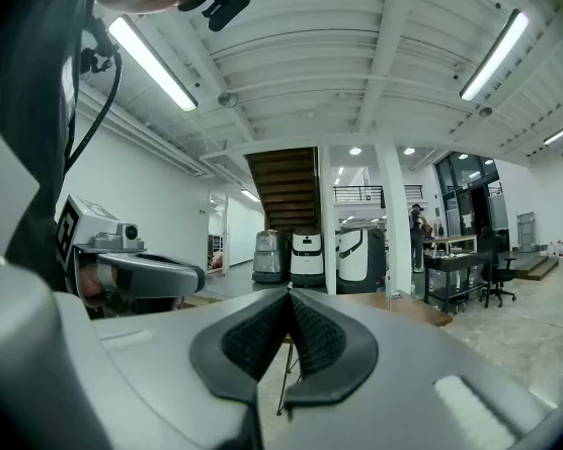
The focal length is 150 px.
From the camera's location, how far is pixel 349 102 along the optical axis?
147.0cm

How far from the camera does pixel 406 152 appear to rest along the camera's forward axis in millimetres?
5214

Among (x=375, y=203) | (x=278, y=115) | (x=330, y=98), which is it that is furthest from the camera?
(x=375, y=203)

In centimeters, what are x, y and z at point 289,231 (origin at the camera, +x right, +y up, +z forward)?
(20.0, -16.2, 403.7)

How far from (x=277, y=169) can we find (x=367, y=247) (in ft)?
6.78

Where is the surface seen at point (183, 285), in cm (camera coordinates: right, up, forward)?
(-8.4, -5.3, 11.6)

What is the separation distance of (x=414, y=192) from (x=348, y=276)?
765.8 cm

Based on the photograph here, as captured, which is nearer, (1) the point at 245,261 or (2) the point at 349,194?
(1) the point at 245,261

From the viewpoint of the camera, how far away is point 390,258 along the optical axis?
1.76 metres

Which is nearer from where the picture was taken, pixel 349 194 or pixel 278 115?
pixel 278 115

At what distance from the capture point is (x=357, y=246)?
209.7 cm

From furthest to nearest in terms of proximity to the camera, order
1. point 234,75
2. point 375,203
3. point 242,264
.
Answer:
point 375,203 → point 242,264 → point 234,75

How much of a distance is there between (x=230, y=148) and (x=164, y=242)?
194.8 centimetres

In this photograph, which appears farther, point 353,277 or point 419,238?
point 419,238

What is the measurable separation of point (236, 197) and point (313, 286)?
321.3 centimetres

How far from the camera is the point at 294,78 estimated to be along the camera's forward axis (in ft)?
3.37

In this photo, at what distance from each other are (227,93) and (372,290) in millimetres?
3024

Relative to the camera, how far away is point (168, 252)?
7.851 ft

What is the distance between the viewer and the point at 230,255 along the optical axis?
4.46 meters

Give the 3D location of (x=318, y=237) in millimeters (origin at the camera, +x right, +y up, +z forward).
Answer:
(680, -229, 2765)

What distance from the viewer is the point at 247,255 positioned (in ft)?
17.90

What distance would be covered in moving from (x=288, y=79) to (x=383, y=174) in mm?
1719

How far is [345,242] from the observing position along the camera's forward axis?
7.314 ft
